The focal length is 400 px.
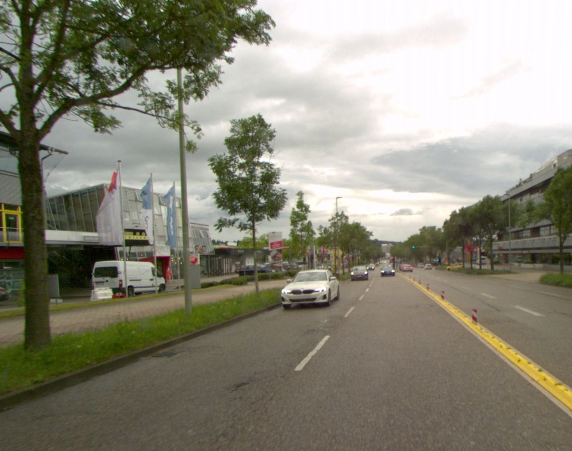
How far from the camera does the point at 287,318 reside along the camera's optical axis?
43.4ft

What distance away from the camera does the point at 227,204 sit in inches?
667

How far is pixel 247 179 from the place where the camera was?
16745mm

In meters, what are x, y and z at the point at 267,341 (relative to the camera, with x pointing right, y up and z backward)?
(-0.35, -2.71, -9.51)

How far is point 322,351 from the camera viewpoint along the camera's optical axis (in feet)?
25.4

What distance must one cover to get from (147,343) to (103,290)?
19213 mm

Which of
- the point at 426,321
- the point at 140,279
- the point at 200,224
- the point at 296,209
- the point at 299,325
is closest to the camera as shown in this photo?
the point at 426,321

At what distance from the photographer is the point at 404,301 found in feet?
50.9

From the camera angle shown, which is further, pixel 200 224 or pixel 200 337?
pixel 200 224

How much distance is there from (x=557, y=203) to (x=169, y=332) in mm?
27831

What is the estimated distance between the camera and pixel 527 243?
228 ft

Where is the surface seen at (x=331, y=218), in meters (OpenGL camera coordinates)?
(5.42, 0.84, -45.27)

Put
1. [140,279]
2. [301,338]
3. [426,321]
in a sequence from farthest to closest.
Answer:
[140,279]
[426,321]
[301,338]

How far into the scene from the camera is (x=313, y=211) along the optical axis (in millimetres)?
26595

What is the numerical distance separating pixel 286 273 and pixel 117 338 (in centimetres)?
3889

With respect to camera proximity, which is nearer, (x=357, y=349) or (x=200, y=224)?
(x=357, y=349)

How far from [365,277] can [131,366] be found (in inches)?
1370

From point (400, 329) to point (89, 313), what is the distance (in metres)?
11.5

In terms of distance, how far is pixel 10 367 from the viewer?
271 inches

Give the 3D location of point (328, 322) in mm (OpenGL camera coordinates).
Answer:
(1310, -2863, -11649)

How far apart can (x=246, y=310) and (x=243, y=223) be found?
4.61 metres

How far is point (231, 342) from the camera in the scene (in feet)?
31.9

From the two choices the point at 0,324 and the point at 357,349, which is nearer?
the point at 357,349
